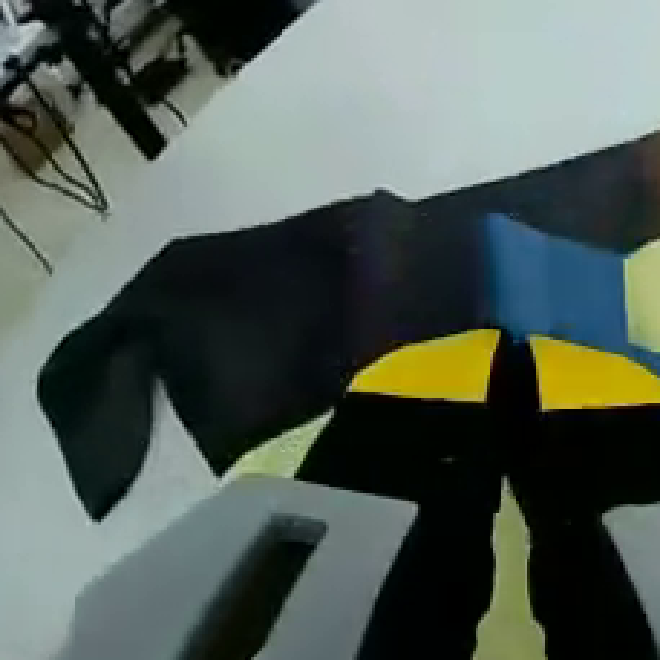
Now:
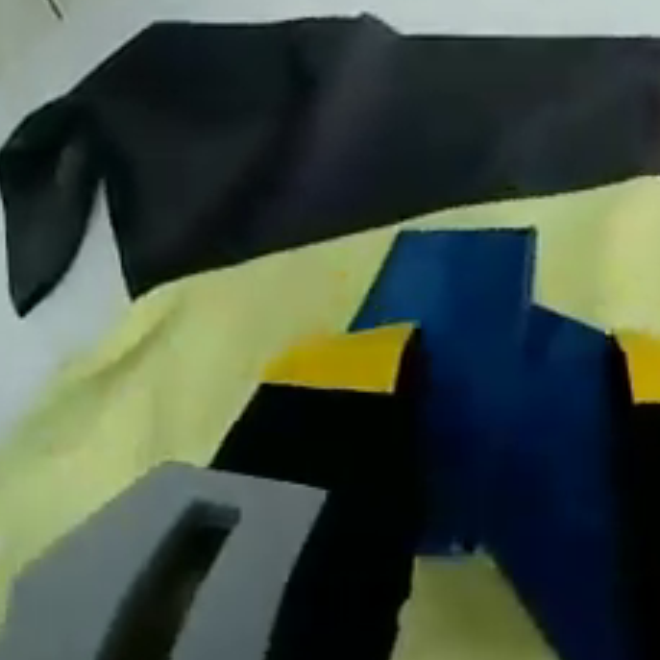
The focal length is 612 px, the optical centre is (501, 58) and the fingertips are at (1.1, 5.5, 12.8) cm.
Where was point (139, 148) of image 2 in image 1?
[189, 344]
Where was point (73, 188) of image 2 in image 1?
[130, 391]
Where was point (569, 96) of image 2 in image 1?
[566, 206]
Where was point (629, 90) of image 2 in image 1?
[615, 187]
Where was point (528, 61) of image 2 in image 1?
[526, 191]
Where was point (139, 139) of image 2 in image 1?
[187, 336]
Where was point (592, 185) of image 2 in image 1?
[608, 262]
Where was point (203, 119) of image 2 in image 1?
[247, 306]
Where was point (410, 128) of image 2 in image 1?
[443, 267]
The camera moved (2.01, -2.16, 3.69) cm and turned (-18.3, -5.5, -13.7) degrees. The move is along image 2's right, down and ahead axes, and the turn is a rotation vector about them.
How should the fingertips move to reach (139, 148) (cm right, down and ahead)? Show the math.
Same point in image 1: (189, 344)
Lens distortion: noticeable, but triangulation still works here
Without the rotation = (189, 344) rotated by (18.3, 5.5, 13.7) degrees = (249, 61)
Shift in x = 249 - 139 = 110 px
Pixels from centre = 249 - 501 = -252 px
Depth = (focal length · move right - pixels from centre · move ahead) / shift = (612 · 2.01 - (-252) · 3.69) / 110 = (1230.12 - (-929.88)) / 110 = 2160 / 110 = 19.6 cm
Right of the camera ≈ -13.4 cm
Down from the camera ≈ 3.3 cm
Offset = (right, down, depth) - fingertips = (-13.4, 3.3, 19.6) - (1.1, 5.5, 12.8) = (-14.5, -2.2, 6.8) cm
Between the fingers? no
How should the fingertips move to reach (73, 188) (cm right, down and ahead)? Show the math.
Same point in image 1: (130, 391)
Lens distortion: too large to triangulate
Depth ≈ 21.1 cm
Right of the camera ≈ -18.4 cm
Down from the camera ≈ 5.6 cm
Offset = (right, down, depth) - fingertips = (-18.4, 5.6, 21.1) - (1.1, 5.5, 12.8) = (-19.5, 0.1, 8.3) cm
Between the fingers? no
